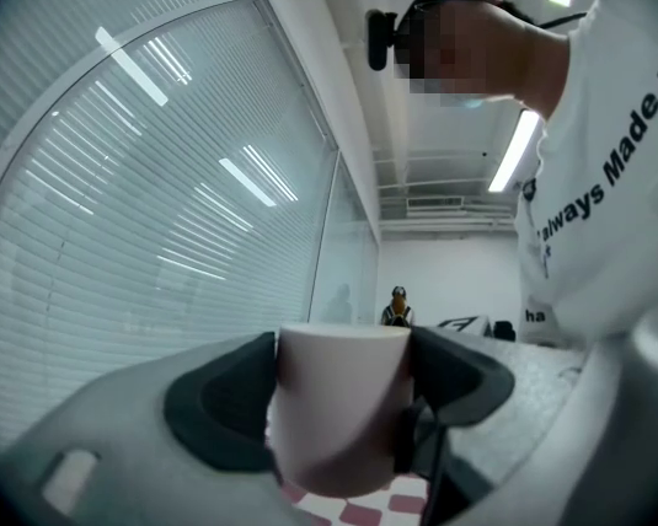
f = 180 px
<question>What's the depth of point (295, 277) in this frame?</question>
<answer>88.1 cm</answer>
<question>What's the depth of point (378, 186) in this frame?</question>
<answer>290.0 cm</answer>
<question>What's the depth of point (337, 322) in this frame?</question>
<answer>140.3 cm</answer>
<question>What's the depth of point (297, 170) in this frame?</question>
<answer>83.0 cm</answer>
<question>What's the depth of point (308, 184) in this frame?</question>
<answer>93.7 cm</answer>
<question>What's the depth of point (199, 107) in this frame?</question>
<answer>35.0 cm</answer>
